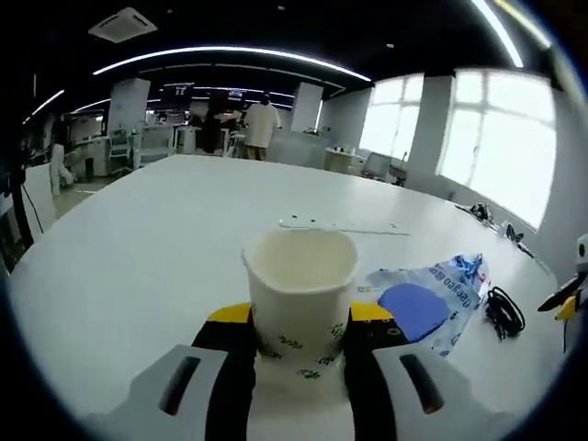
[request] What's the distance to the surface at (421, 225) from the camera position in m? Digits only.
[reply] 0.46
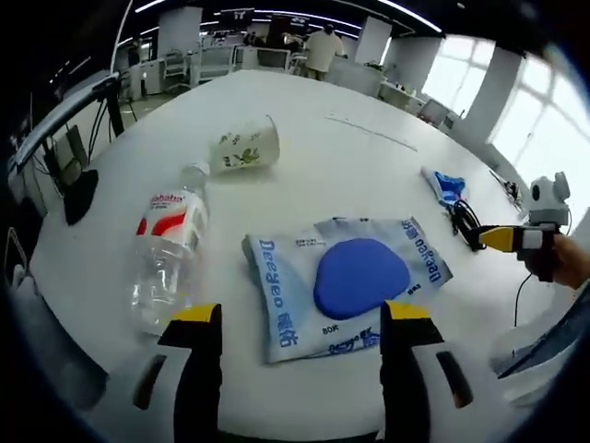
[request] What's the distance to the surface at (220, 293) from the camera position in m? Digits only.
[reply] 0.14
